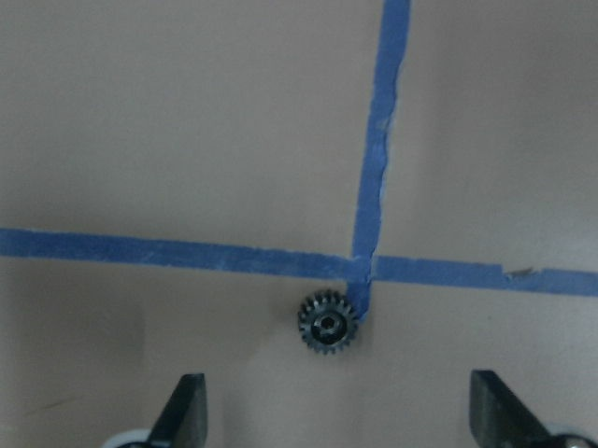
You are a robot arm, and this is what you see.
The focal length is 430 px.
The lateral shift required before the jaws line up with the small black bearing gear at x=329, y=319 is 0.2 cm left.
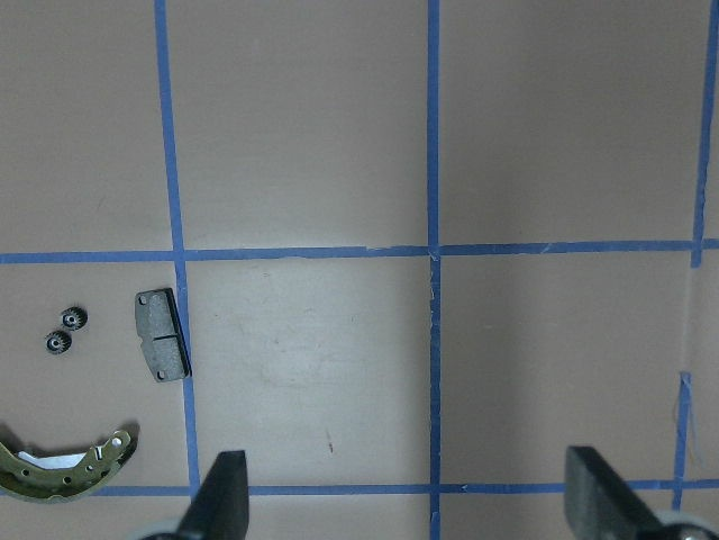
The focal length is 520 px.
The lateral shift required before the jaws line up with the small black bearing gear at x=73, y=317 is 28.8 cm left.
